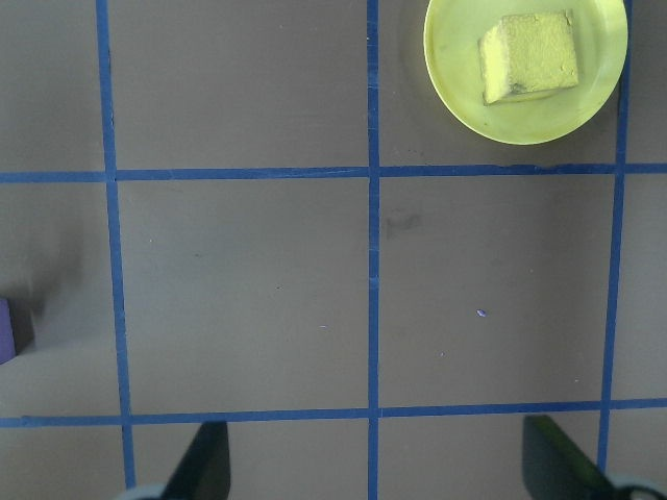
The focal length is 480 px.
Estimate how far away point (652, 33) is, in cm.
44.6
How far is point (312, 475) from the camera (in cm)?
48.9
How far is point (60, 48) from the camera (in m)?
0.426
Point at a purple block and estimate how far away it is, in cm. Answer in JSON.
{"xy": [7, 351], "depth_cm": 44.8}
